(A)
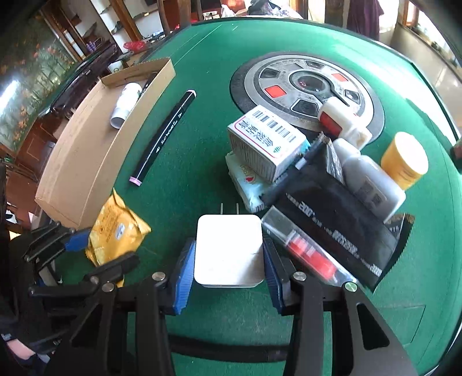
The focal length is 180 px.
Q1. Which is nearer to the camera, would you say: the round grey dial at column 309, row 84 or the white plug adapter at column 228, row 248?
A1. Of the round grey dial at column 309, row 84 and the white plug adapter at column 228, row 248, nearest the camera position is the white plug adapter.

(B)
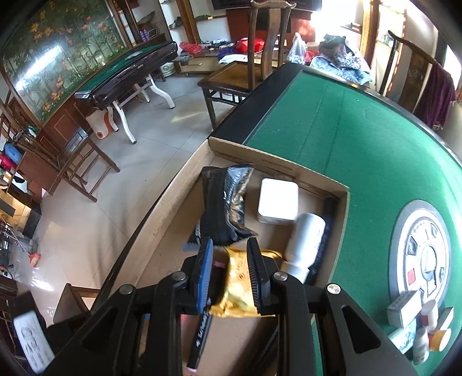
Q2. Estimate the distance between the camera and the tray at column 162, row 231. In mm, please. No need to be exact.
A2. The tray at column 162, row 231 appears at a camera distance of 219 mm.

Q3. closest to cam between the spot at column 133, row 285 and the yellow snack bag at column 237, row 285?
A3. Depth-wise, of the spot at column 133, row 285 and the yellow snack bag at column 237, row 285, the nearer is the yellow snack bag at column 237, row 285.

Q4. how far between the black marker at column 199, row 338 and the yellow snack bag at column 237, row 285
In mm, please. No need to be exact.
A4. The Euclidean distance from the black marker at column 199, row 338 to the yellow snack bag at column 237, row 285 measures 79 mm.

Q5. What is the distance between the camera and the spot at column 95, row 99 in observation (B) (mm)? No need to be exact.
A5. Along the camera's viewing axis, the spot at column 95, row 99 in observation (B) is 847 mm out.

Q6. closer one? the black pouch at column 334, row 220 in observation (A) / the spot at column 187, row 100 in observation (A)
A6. For the black pouch at column 334, row 220 in observation (A) versus the spot at column 187, row 100 in observation (A), closer to the camera is the black pouch at column 334, row 220 in observation (A).

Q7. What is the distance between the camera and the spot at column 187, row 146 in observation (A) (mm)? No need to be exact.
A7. Along the camera's viewing axis, the spot at column 187, row 146 in observation (A) is 191 mm out.

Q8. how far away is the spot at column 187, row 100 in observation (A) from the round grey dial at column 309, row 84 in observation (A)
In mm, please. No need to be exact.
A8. From the round grey dial at column 309, row 84 in observation (A) to the spot at column 187, row 100 in observation (A) it is 170 mm.

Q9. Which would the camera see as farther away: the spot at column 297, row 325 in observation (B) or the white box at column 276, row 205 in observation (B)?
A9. Looking at the spot at column 297, row 325 in observation (B) and the white box at column 276, row 205 in observation (B), the one further back is the white box at column 276, row 205 in observation (B).

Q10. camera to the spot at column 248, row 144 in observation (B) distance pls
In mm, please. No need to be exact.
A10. The camera sees the spot at column 248, row 144 in observation (B) at a depth of 288 mm.

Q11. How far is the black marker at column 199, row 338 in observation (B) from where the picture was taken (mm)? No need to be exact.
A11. The z-distance from the camera to the black marker at column 199, row 338 in observation (B) is 146 mm.

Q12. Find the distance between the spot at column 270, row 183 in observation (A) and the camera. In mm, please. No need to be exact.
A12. The distance between the lens and the spot at column 270, row 183 in observation (A) is 134 mm.

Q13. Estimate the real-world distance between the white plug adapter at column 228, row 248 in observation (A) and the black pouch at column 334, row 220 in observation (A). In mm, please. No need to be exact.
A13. The real-world distance between the white plug adapter at column 228, row 248 in observation (A) and the black pouch at column 334, row 220 in observation (A) is approximately 74 mm.

